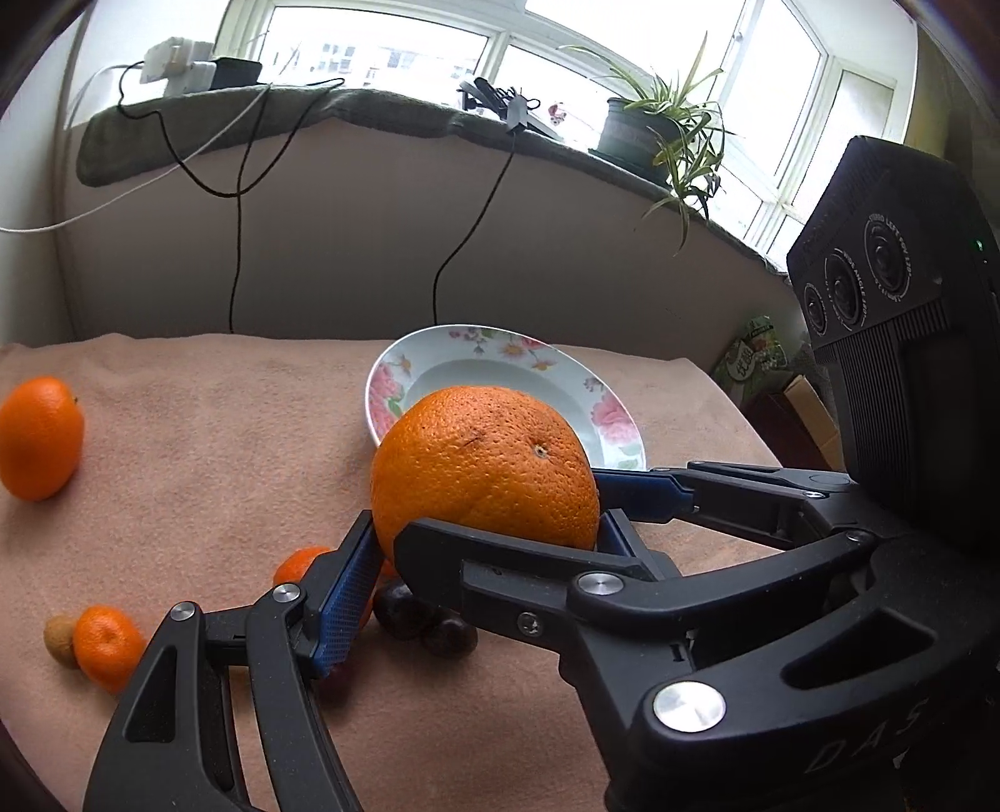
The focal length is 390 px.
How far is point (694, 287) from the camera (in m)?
0.58
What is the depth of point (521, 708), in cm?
12.9
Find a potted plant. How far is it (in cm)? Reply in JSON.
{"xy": [685, 142], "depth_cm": 32.4}
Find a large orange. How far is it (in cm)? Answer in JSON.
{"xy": [484, 458], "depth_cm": 8.8}
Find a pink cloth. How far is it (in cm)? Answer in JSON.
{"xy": [227, 452], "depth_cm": 17.5}
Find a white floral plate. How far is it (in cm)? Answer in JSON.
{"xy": [432, 359], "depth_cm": 25.4}
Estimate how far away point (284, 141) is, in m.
0.25
